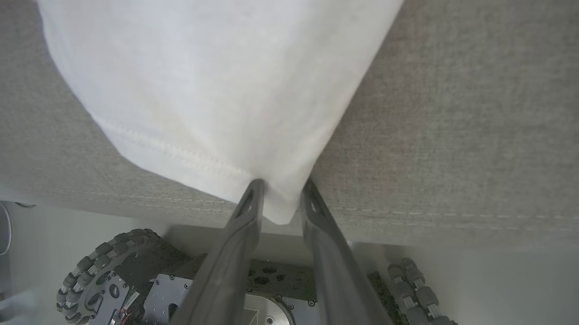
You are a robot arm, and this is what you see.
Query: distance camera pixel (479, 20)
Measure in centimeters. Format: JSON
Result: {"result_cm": 5.8}
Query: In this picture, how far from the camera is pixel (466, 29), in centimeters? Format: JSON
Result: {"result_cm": 6.0}
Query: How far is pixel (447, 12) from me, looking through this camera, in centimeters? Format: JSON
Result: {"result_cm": 5.9}
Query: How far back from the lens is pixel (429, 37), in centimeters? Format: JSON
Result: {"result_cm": 6.3}
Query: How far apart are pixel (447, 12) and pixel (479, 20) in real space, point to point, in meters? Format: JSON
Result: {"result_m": 0.009}
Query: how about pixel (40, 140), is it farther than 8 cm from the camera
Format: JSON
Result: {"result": true}
